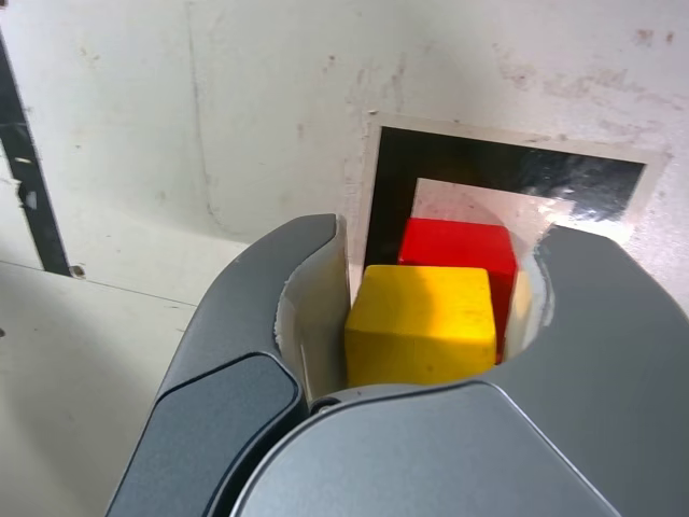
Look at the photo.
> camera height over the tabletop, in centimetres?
roughly 17 cm
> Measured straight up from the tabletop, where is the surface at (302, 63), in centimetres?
roughly 0 cm
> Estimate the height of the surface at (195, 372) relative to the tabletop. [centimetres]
roughly 12 cm
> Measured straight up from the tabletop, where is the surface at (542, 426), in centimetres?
roughly 13 cm
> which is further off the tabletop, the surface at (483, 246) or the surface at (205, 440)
the surface at (205, 440)
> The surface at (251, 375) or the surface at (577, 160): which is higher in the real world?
the surface at (251, 375)
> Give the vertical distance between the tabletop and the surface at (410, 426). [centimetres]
roughly 13 cm
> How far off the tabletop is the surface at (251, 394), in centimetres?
roughly 12 cm
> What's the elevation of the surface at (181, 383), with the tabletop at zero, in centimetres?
roughly 12 cm
